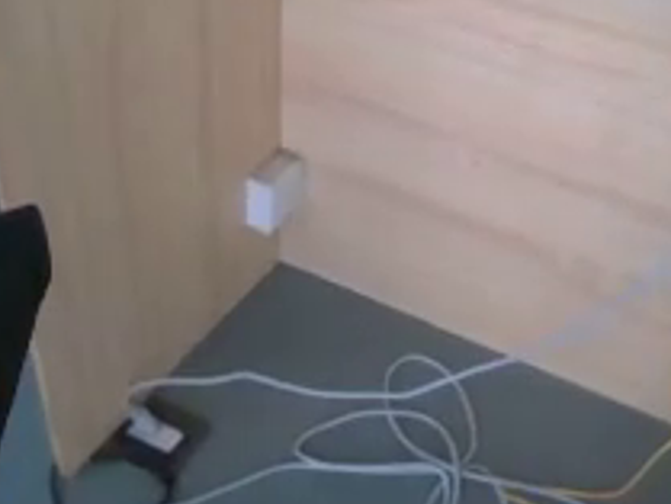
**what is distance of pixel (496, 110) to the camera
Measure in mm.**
The depth is 1240 millimetres.

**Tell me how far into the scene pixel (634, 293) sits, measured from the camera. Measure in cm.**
Depth: 129.6 centimetres.

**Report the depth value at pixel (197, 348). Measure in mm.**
1446 millimetres, roughly.

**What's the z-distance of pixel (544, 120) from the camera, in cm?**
I'd estimate 121.5 centimetres.

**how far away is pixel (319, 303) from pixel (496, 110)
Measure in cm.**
Somewhere around 41.9 centimetres.

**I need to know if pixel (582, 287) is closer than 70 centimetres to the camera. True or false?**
false

